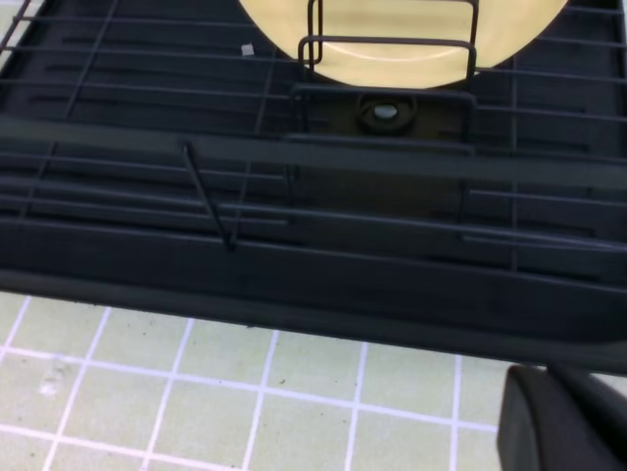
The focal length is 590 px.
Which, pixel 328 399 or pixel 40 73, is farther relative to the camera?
pixel 40 73

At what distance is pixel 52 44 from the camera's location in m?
0.447

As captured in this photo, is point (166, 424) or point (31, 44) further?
point (31, 44)

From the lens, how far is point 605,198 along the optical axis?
1.173ft

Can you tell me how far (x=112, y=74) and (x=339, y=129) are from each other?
0.170 m

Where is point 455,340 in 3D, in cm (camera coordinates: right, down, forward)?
(8.3, 4.8, 32.4)

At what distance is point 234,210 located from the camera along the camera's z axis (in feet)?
1.210

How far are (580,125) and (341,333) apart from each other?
0.208m

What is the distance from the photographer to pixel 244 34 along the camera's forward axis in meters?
0.442

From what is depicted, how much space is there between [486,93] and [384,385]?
21.1 centimetres

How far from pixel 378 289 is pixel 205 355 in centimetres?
10.4

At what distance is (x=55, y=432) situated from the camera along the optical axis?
1.035ft

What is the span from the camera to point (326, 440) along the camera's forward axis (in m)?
0.306

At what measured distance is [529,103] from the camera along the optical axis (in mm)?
396

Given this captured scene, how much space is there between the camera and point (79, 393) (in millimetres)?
325

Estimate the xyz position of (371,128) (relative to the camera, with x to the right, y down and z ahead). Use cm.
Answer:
(4.6, -8.2, 39.4)

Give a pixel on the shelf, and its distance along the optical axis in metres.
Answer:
[313,266], 0.348 metres
